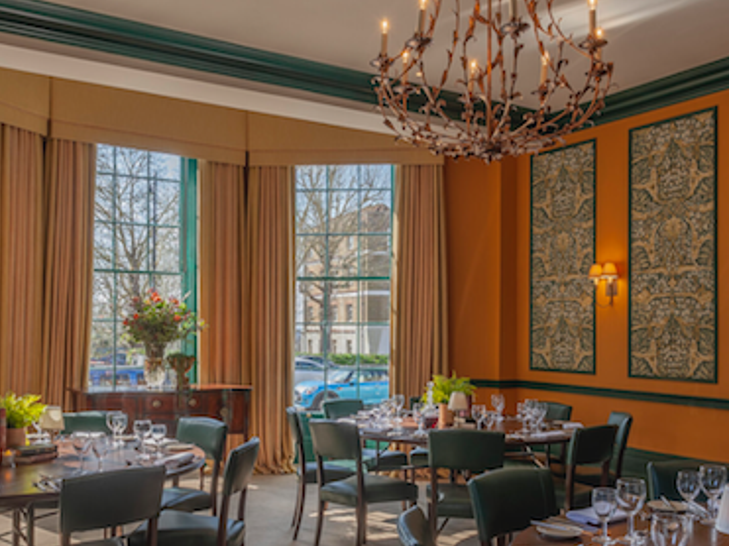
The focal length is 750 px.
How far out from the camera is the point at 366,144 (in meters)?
7.95

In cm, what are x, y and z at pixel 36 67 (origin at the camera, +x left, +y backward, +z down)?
(229, -530, -142)

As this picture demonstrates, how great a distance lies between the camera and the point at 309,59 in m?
5.84

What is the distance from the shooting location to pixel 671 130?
632 cm

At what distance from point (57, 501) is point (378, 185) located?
5.56 m

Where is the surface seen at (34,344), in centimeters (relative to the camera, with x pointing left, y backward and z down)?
(292, -660, 64)

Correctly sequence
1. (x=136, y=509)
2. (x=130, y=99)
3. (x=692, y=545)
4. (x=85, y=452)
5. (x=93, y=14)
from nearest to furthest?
(x=692, y=545) < (x=136, y=509) < (x=85, y=452) < (x=93, y=14) < (x=130, y=99)

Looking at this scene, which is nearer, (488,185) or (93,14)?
(93,14)

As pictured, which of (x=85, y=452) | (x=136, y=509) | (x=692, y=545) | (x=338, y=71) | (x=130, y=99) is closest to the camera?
(x=692, y=545)

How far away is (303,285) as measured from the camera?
26.7 ft

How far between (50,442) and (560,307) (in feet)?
15.7

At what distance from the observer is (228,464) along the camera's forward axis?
3.64 m

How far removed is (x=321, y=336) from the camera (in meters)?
8.14

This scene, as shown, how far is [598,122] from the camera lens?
22.8 ft

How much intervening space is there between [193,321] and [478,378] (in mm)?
2977

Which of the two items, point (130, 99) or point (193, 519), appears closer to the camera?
point (193, 519)

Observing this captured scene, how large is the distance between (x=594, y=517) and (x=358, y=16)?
3.51m

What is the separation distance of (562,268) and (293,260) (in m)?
2.72

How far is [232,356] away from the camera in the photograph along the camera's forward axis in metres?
7.75

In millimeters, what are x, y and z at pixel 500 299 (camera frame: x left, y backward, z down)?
(-1365, -7596, 275)

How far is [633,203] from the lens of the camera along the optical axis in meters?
6.58

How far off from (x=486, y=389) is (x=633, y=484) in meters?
5.23
